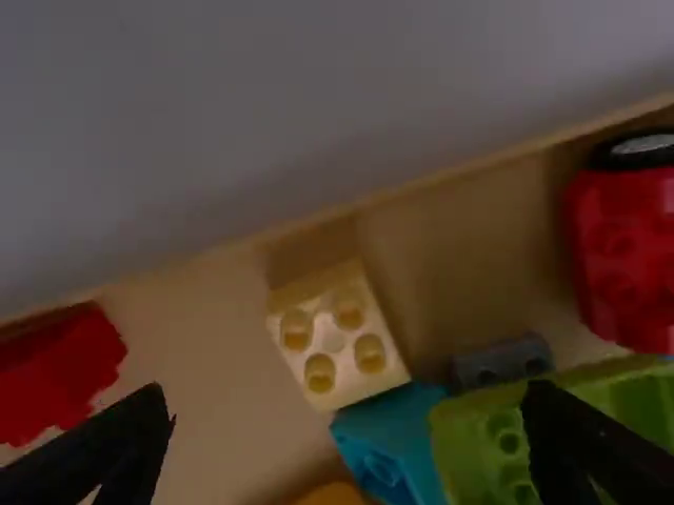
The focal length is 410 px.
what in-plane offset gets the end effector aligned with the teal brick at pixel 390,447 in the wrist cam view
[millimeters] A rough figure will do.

Right 13 millimeters and down 35 millimeters.

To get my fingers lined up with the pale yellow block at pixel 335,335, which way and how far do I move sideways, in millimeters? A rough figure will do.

Left 4 millimeters.

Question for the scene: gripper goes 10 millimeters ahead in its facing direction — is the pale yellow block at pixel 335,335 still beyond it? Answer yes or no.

Yes.

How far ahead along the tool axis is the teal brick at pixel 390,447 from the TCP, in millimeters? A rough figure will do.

17 millimeters.

